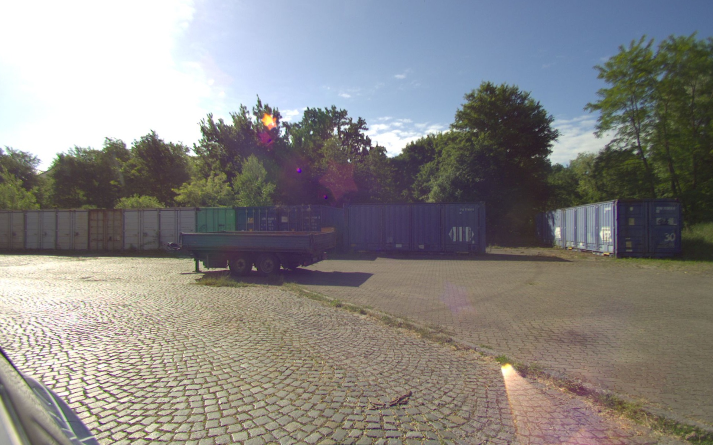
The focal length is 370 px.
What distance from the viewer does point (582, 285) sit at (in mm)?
9071

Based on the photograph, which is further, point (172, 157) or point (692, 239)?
point (172, 157)

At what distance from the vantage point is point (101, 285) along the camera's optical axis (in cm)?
1016

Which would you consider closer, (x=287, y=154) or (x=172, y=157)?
(x=287, y=154)

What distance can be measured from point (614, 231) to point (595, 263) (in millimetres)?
4370

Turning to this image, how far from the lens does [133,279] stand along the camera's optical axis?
38.2 ft

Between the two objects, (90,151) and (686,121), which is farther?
(90,151)

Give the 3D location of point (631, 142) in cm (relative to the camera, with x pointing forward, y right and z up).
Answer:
(3116, 2355, 640)

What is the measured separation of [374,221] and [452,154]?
16518mm

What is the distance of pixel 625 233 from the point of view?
16.5 metres

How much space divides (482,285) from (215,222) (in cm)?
1559

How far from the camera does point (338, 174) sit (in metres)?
43.0

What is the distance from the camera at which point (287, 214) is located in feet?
64.1

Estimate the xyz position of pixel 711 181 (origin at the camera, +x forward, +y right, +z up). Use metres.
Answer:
(27.59, 26.86, 2.92)

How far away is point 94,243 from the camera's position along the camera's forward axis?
73.1 ft

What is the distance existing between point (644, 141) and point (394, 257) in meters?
24.4

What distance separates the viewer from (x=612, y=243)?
17.2m

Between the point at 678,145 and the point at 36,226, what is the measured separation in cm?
4871

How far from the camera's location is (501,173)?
3533 centimetres

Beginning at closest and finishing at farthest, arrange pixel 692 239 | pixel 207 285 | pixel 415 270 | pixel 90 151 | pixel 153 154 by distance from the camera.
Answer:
pixel 207 285, pixel 415 270, pixel 692 239, pixel 153 154, pixel 90 151

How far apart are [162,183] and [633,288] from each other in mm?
44446

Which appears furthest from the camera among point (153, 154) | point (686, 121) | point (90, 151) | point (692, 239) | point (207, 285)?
point (90, 151)

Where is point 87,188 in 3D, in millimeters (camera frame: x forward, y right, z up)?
(47397, -33655, 4079)
